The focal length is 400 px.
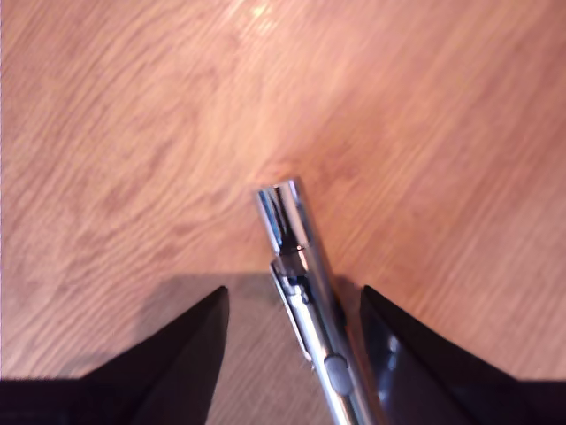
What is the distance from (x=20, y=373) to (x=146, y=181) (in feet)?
0.27

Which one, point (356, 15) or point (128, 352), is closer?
point (128, 352)

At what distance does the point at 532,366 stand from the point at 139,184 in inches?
6.36

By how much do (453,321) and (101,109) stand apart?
0.477 feet

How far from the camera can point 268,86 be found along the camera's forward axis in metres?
0.14

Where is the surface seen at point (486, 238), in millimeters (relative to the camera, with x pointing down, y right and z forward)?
(9, 73, 148)

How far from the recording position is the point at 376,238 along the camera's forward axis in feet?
0.48

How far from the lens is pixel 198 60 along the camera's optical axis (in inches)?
5.23

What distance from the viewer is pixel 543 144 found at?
144mm

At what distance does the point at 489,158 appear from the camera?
0.14 metres

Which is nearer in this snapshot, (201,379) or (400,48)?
(201,379)

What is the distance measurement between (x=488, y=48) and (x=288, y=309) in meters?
0.11

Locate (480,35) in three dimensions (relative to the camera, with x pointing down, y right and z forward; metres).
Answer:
(-0.060, 0.066, 0.138)

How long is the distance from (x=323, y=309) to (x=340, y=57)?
0.09 meters

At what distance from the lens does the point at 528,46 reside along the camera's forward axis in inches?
5.50

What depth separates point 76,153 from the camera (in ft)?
0.44

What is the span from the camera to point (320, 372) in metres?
0.14

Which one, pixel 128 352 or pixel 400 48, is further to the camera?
pixel 400 48

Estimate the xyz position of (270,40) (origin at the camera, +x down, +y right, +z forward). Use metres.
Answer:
(-0.057, -0.006, 0.134)

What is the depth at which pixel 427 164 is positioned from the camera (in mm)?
143

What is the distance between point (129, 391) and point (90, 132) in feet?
0.31
